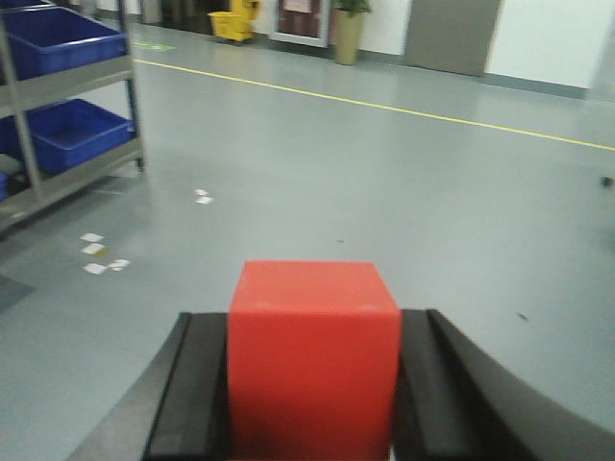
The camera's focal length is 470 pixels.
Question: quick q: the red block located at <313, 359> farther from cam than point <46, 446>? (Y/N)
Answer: N

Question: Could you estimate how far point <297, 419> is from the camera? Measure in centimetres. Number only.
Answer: 9.5

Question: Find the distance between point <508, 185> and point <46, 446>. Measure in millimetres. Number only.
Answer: 2285

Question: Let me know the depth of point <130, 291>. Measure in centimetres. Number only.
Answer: 158.9

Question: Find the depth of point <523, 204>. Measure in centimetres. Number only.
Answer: 237.3

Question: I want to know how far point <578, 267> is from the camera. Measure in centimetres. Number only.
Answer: 198.1

